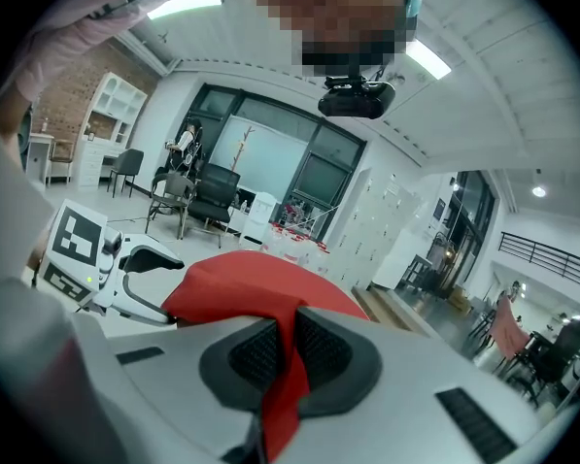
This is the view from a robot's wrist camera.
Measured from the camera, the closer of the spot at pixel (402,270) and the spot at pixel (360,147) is the spot at pixel (402,270).
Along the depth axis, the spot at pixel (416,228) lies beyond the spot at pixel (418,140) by 0.68 m.
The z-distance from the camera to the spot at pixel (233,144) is 2.48 m.
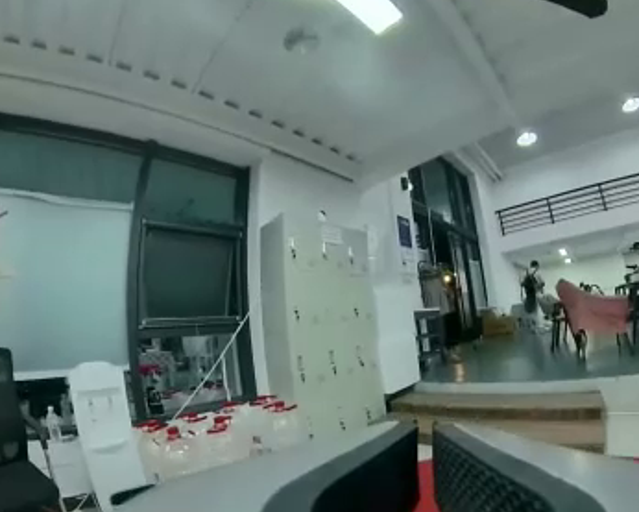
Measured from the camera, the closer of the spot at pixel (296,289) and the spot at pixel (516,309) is the spot at pixel (296,289).
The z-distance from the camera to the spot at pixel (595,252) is 4.33 m.
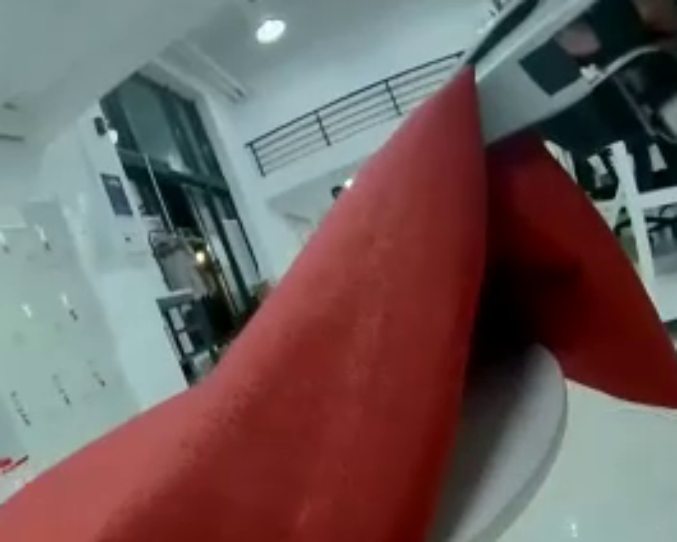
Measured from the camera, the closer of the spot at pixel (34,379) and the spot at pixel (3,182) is the spot at pixel (34,379).
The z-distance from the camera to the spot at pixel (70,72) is 2.51 m.
